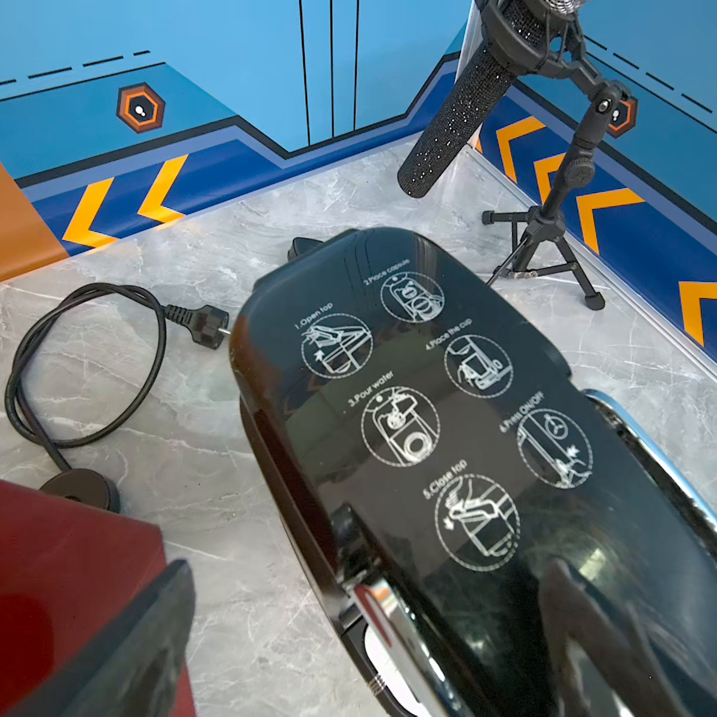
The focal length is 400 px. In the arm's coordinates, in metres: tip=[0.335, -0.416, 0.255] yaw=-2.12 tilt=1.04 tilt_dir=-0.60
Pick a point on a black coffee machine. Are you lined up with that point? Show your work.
Black coffee machine: at (499, 529)
Where the gripper would land if lowered straight down: (369, 579)
Error right in the picture: about 0.032 m
Error up in the picture: about 0.010 m
Picture right, in the arm's axes = (cos(yaw), sin(yaw)) = (cos(-2.12), sin(-2.12)) = (-0.522, -0.853)
Picture up, in the arm's axes = (-sin(yaw), cos(yaw)) = (0.853, -0.522)
Move = error right * picture right + error up * picture up = 0.032 * (-0.522, -0.853) + 0.010 * (0.853, -0.522) = (-0.008, -0.033) m
New position = tip + move = (0.335, -0.416) + (-0.008, -0.033) = (0.327, -0.449) m
Length of the move = sqrt((-0.008)^2 + (-0.033)^2) = 0.034 m
Lined up (within 0.02 m)? 0.034 >= 0.02, so no
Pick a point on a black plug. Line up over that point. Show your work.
Black plug: at (204, 319)
Where the gripper would land if lowered straight down: (369, 579)
Error right in the picture: about -0.138 m
Error up in the picture: about 0.222 m
Picture right, in the arm's axes = (cos(yaw), sin(yaw)) = (cos(-2.12), sin(-2.12)) = (-0.522, -0.853)
Picture up, in the arm's axes = (-sin(yaw), cos(yaw)) = (0.853, -0.522)
Move = error right * picture right + error up * picture up = -0.138 * (-0.522, -0.853) + 0.222 * (0.853, -0.522) = (0.261, 0.002) m
New position = tip + move = (0.335, -0.416) + (0.261, 0.002) = (0.596, -0.414) m
Length of the move = sqrt(0.261^2 + 0.002^2) = 0.261 m
Already lined up (within 0.02 m)? 0.261 >= 0.02, so no
